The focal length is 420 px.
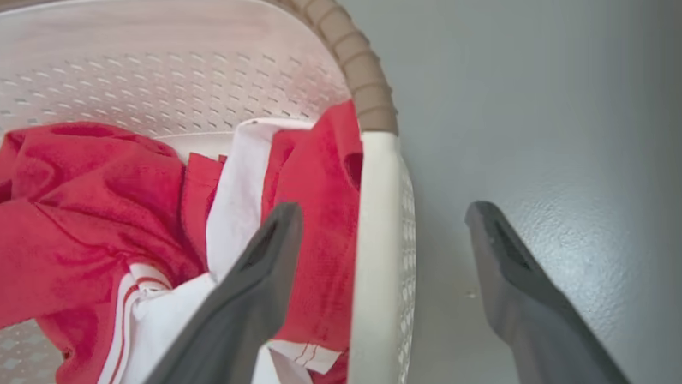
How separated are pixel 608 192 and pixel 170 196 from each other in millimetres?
232

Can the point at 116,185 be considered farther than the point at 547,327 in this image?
Yes

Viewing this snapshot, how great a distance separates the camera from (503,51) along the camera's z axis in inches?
8.45

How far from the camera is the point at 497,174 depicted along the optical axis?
22.2 cm

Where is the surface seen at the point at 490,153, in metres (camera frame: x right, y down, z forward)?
(0.081, -0.021, 0.222)

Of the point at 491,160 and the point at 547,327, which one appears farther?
the point at 491,160

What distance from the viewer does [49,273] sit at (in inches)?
7.87

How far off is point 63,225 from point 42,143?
47mm

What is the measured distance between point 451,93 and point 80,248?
19.9 cm

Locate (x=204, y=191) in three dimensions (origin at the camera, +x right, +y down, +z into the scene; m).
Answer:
(-0.074, 0.000, 0.235)

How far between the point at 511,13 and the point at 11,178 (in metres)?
0.265

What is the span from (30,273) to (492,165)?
0.230 m

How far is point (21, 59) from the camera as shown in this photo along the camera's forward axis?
0.205 m

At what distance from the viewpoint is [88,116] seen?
0.233 metres

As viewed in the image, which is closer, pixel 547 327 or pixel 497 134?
pixel 547 327

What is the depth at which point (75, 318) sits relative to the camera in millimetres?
217

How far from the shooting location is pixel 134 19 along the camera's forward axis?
17.8cm

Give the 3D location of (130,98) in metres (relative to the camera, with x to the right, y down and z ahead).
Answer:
(-0.111, -0.050, 0.226)

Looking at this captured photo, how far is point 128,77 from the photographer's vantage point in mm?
215

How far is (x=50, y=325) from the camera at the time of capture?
21.2cm
